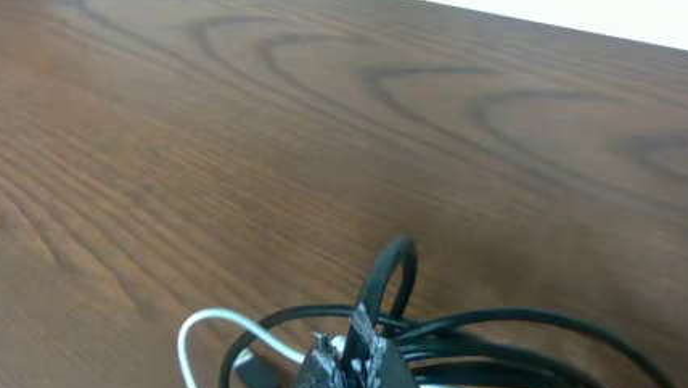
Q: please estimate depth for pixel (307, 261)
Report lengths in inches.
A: Around 13.4 inches.
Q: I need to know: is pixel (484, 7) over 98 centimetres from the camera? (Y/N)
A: N
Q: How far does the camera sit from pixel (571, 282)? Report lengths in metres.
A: The camera is 0.300 metres from pixel (571, 282).
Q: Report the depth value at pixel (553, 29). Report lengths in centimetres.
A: 42.2 centimetres from the camera.
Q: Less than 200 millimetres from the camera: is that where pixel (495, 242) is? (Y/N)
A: N
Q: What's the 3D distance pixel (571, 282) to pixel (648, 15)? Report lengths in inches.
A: It's about 8.6 inches.
